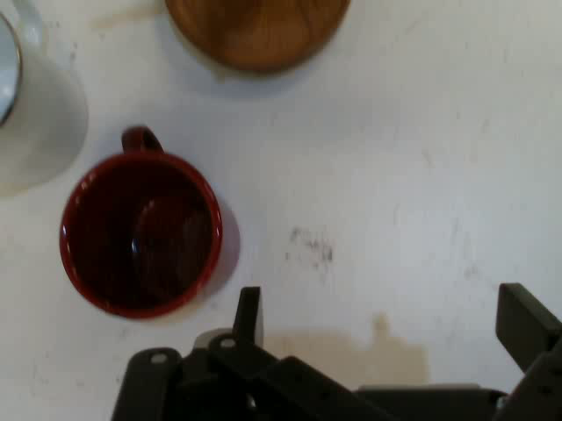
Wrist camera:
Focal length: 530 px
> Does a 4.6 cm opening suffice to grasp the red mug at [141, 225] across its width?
No
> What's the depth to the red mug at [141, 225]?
0.404 m
